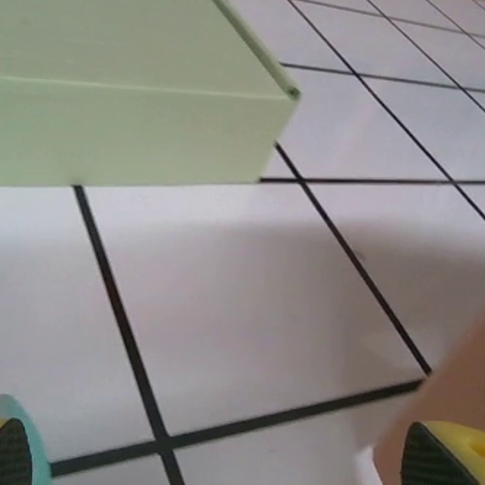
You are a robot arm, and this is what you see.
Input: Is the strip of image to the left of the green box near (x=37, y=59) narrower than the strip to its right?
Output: Yes.
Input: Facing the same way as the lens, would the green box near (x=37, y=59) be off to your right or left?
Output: Left.
